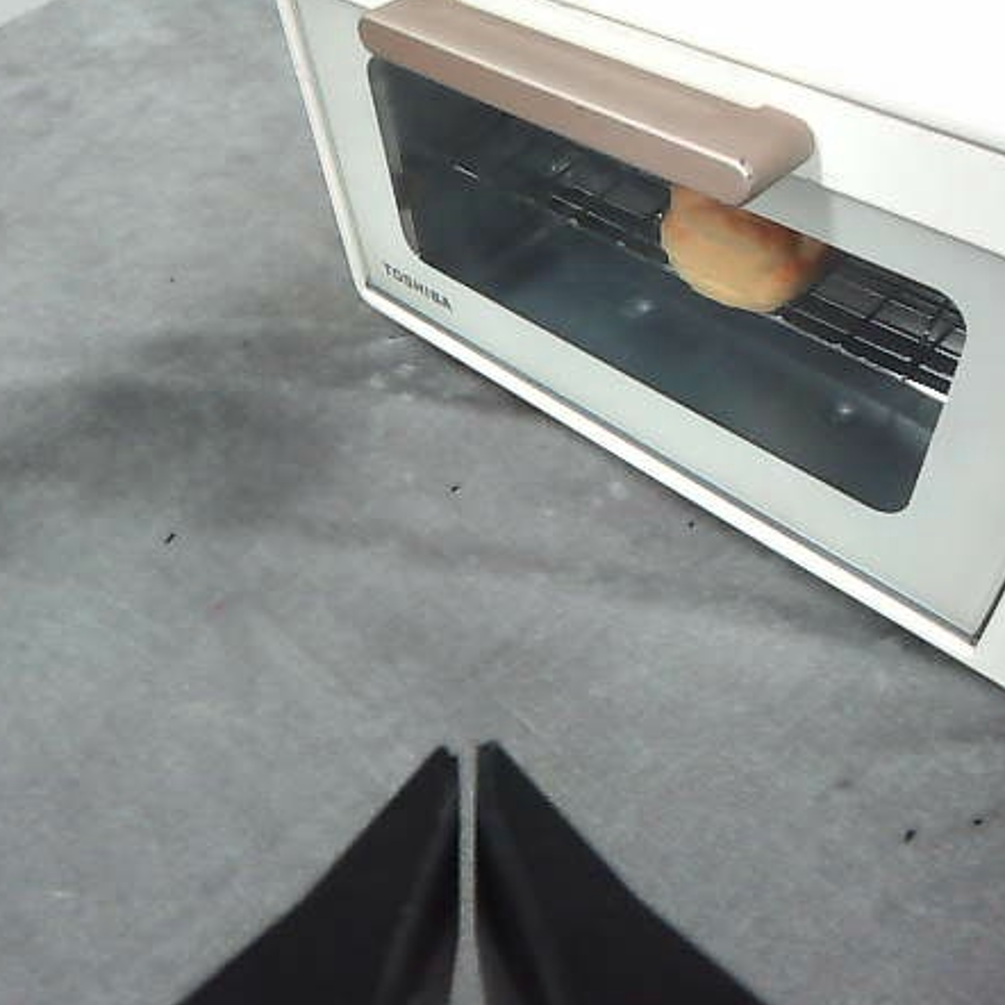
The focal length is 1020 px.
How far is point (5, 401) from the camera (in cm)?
50.6
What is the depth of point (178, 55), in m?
0.692
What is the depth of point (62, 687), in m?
0.402
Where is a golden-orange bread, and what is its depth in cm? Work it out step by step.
Location: (733, 253)
Endpoints: (663, 230), (810, 286)
Size in the image = √((810 − 663)² + (286 − 230)²) = 157 px
True size ≈ 5.2 cm
Depth = focal length × true size ÷ size in the image = 1020 × 5.2 ÷ 157 = 33.8 cm
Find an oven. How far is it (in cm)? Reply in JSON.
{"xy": [972, 462], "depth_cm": 27.7}
